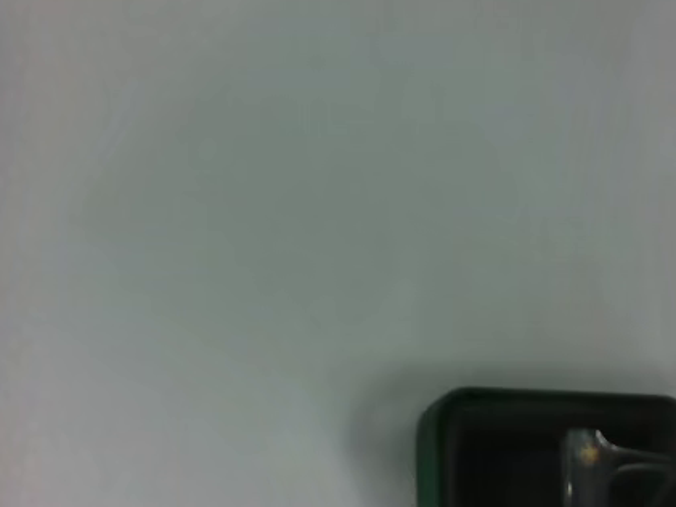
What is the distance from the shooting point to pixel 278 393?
0.234m

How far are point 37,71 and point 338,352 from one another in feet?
0.336

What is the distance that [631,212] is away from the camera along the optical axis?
10.86 inches

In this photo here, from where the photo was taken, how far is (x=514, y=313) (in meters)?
0.256

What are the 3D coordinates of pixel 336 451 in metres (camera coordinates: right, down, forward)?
(0.000, 0.048, 0.232)

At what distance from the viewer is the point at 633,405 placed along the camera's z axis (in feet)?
0.782

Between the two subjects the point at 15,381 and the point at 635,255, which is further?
the point at 635,255

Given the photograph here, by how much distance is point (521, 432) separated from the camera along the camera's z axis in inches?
9.07

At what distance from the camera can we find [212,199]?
247mm

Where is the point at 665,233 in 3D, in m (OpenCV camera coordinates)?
(0.093, -0.006, 0.276)

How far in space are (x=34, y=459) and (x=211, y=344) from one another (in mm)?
47

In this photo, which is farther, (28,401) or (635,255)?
(635,255)

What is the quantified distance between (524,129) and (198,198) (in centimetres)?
9.6

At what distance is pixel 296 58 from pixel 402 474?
0.377 ft

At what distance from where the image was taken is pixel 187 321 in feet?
0.770

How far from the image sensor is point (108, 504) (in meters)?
0.215

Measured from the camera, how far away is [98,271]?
233 mm

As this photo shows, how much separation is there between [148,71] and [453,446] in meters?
0.123

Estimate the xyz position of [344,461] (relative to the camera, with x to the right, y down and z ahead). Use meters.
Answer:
(0.002, 0.050, 0.232)

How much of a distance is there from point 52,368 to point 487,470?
0.103 m
